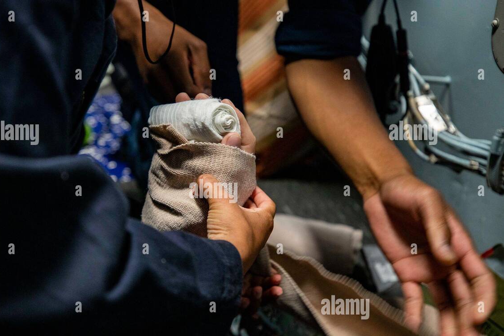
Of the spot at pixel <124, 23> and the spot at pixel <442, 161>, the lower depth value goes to the spot at pixel <124, 23>.
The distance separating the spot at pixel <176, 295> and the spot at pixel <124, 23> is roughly 32.0 centimeters.
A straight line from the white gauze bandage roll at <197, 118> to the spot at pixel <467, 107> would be 44.9 centimeters long.
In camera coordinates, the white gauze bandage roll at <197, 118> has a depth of 54.2 centimeters.
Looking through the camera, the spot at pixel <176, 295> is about 49.2 centimeters away.
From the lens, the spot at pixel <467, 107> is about 76.9 centimeters away.
